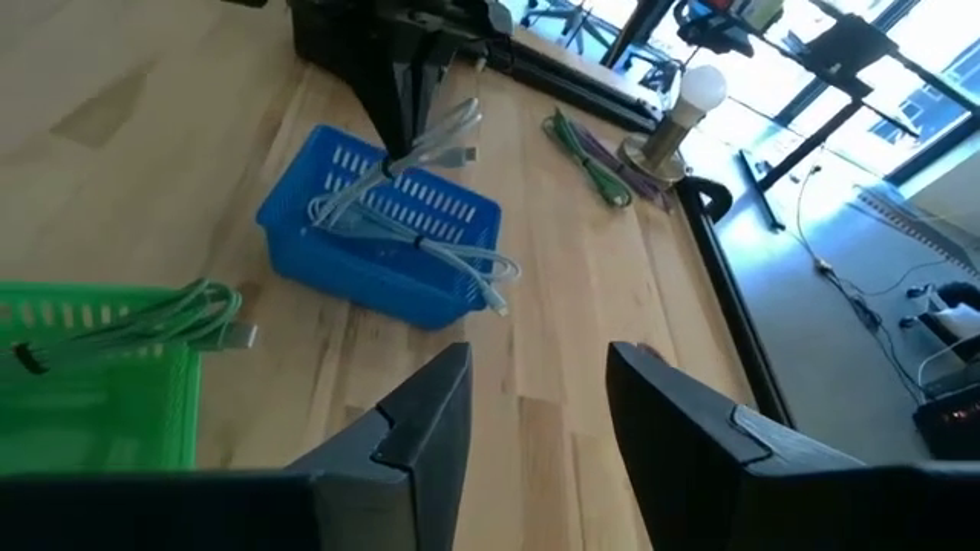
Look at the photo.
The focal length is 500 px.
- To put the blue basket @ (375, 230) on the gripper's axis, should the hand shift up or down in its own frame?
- In the gripper frame, the vertical direction toward the blue basket @ (375, 230) is down.
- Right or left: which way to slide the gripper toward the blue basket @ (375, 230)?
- To line up with the blue basket @ (375, 230), the gripper must shift left.
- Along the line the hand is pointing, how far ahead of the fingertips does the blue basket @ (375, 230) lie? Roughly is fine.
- Along where the gripper points, the separation between its tips and the blue basket @ (375, 230) is 27 centimeters.
